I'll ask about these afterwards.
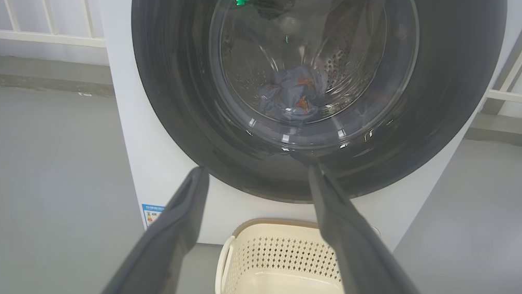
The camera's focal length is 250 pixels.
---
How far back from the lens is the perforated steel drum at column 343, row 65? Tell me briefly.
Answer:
37.2 centimetres, roughly.
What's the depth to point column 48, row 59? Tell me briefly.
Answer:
It's 120.9 centimetres away.
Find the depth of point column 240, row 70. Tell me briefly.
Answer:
Maybe 38.5 centimetres.
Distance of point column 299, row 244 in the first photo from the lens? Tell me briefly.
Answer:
Somewhere near 54.9 centimetres.
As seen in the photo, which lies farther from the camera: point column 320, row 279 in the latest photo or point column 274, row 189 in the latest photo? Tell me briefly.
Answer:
Point column 320, row 279 in the latest photo is further away.
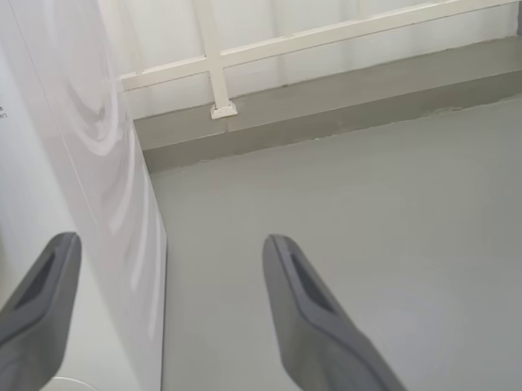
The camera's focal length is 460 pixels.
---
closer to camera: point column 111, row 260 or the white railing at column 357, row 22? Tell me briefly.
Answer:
That would be point column 111, row 260.
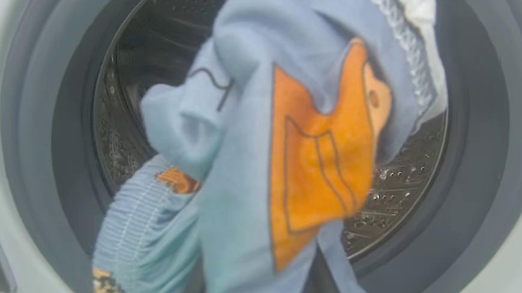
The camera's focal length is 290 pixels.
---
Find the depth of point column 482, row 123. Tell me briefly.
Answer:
Close to 18.9 centimetres.
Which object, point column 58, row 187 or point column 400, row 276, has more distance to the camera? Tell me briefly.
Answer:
Point column 400, row 276 is farther.
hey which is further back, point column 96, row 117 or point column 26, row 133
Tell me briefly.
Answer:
It's point column 96, row 117.
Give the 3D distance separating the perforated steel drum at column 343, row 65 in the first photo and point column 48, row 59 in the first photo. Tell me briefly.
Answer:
About 147.1 centimetres, straight-line.
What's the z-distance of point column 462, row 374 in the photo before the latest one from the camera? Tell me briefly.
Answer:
64.7 centimetres, roughly.
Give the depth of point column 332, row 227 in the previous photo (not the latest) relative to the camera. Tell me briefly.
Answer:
That's 96.3 centimetres.
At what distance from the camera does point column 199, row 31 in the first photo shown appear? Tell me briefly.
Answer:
34.9 centimetres or so.
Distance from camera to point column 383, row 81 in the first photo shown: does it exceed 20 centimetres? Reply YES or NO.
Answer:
YES
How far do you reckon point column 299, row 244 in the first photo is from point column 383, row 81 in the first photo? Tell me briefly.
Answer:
About 37.2 centimetres.
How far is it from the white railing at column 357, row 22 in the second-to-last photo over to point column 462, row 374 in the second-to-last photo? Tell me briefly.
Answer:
It comes to 100.5 centimetres.
